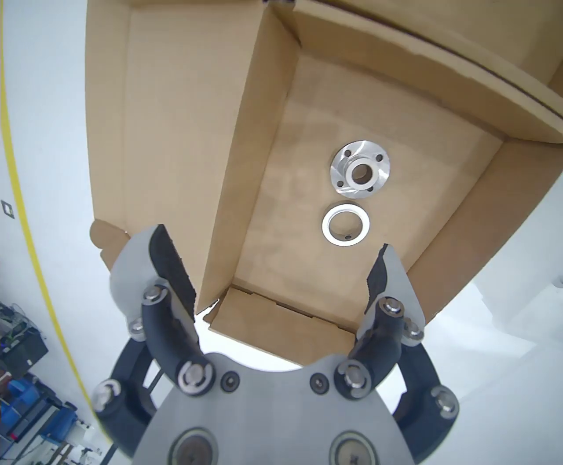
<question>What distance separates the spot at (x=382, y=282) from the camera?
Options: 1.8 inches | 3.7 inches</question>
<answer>3.7 inches</answer>
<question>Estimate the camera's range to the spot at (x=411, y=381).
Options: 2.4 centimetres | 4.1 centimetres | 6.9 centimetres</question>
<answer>6.9 centimetres</answer>
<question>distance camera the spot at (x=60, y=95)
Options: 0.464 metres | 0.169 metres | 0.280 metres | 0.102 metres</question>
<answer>0.280 metres</answer>
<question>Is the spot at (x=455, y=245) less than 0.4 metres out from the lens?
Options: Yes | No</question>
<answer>Yes</answer>
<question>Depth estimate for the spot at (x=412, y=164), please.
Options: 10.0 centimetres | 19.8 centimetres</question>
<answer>19.8 centimetres</answer>
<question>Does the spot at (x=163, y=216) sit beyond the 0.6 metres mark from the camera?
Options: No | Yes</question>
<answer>No</answer>
